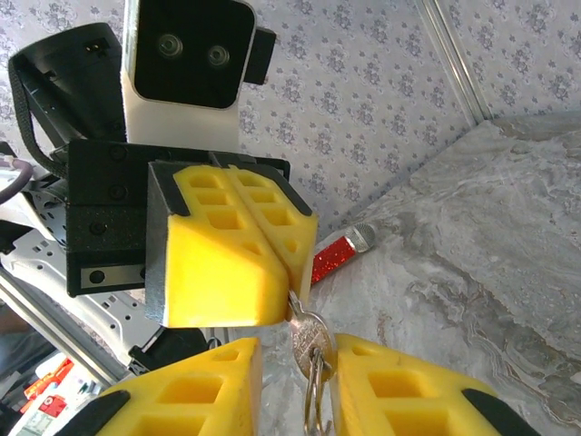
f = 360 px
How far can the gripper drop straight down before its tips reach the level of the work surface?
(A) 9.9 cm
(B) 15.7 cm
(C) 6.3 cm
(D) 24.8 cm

(D) 24.8 cm

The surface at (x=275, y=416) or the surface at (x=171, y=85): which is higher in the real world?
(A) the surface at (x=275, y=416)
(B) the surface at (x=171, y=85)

(B) the surface at (x=171, y=85)

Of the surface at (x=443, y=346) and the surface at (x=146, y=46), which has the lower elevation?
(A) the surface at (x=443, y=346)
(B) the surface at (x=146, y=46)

(A) the surface at (x=443, y=346)

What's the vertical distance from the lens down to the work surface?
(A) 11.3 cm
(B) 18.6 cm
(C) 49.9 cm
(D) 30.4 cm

(D) 30.4 cm

